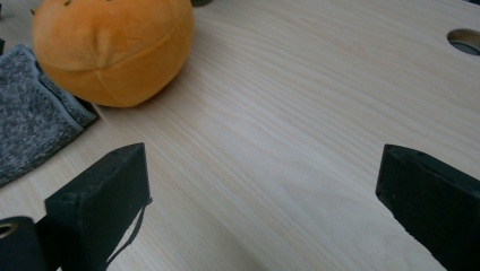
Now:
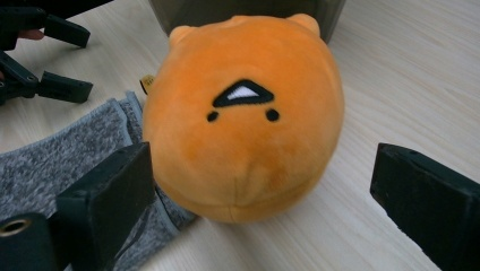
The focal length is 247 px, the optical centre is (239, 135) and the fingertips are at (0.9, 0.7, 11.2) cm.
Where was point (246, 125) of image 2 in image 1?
[89, 3]
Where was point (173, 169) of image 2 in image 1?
[46, 47]
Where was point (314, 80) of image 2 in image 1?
out of view
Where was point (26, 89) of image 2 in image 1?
out of view
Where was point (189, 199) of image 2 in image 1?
[63, 69]
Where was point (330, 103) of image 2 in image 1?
out of view
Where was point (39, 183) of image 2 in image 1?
out of view
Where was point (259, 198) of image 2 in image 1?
[112, 58]
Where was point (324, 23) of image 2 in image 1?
out of view
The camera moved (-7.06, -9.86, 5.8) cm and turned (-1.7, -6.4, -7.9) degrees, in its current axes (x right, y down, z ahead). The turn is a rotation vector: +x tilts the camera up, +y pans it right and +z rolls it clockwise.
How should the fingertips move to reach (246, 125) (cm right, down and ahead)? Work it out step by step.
In image 1: (89, 3)
Lens distortion: small
With the camera's turn undone = (89, 3) rotated by (1.7, 6.4, 7.9) degrees = (141, -16)
Shift in y = -16 - 125 = -141 px
Pixels from centre = -16 - 135 = -151 px
Depth = (focal length × move down - pixels from centre × move ahead) / shift = (247 × (-9.86) - (-151) × 5.8) / (-141) = (-2435.42 - (-875.8)) / (-141) = -1559.62 / (-141) = 11.1 cm
Right of the camera = (x - centre x) × depth / focal length = (246 - 239) × 11.1 / 247 = 0.3 cm
Down from the camera = (y - centre y) × depth / focal length = (125 - 135) × 11.1 / 247 = -0.4 cm
From the fingertips = (right, down, depth) - fingertips = (0.3, -0.4, 11.1) - (0.9, 0.7, 11.2) = (-0.6, -1.1, -0.1) cm
Between the fingers? maybe
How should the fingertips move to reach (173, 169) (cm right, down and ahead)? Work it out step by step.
In image 1: (46, 47)
Lens distortion: small
With the camera's turn undone = (46, 47) rotated by (1.7, 6.4, 7.9) degrees = (98, 23)
Shift in y = 23 - 169 = -146 px
Pixels from centre = 23 - 135 = -112 px
Depth = (focal length × move down - pixels from centre × move ahead) / shift = (247 × (-9.86) - (-112) × 5.8) / (-146) = (-2435.42 - (-649.6)) / (-146) = -1785.82 / (-146) = 12.2 cm
Right of the camera = (x - centre x) × depth / focal length = (173 - 239) × 12.2 / 247 = -3.3 cm
Down from the camera = (y - centre y) × depth / focal length = (169 - 135) × 12.2 / 247 = 1.7 cm
From the fingertips = (right, down, depth) - fingertips = (-3.3, 1.7, 12.2) - (0.9, 0.7, 11.2) = (-4.2, 1.0, 1.0) cm
Between the fingers? maybe
